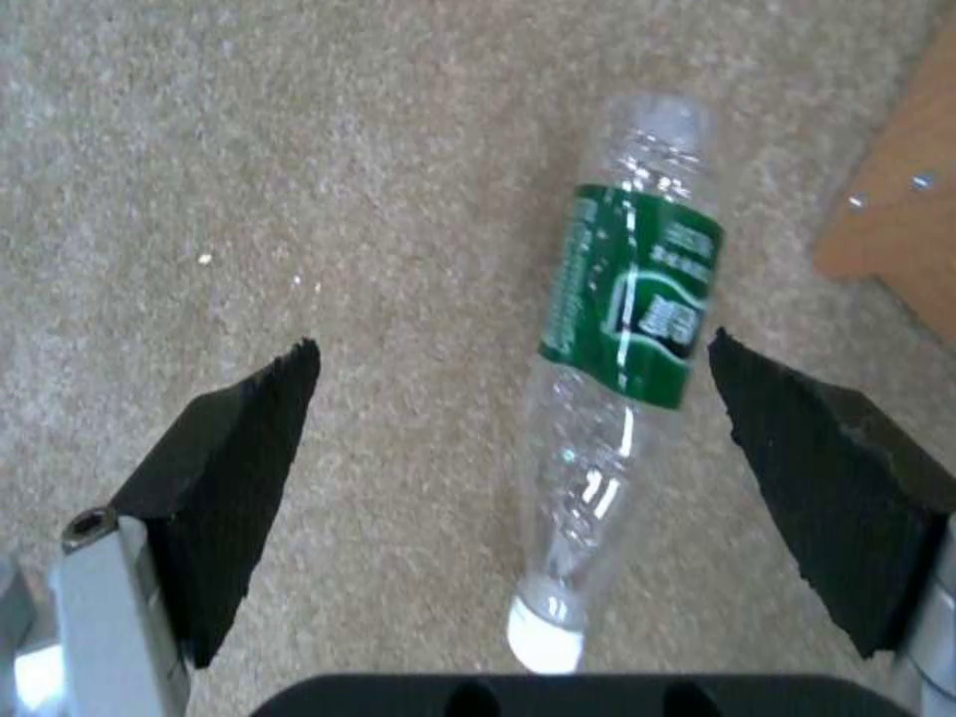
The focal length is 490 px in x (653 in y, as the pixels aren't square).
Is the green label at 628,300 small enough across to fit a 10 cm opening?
Yes

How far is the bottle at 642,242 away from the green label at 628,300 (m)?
0.016 m

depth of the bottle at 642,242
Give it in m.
0.177 m

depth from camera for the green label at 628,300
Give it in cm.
17.9 cm

